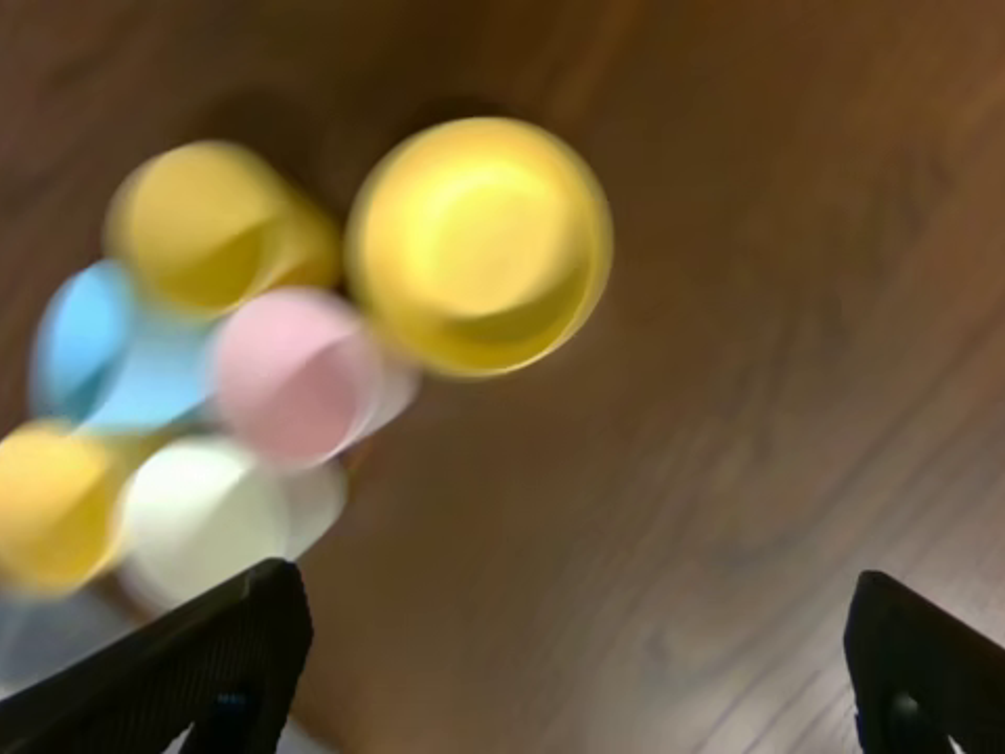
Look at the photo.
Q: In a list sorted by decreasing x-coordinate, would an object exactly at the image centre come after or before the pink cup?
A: before
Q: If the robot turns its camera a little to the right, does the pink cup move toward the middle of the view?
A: no
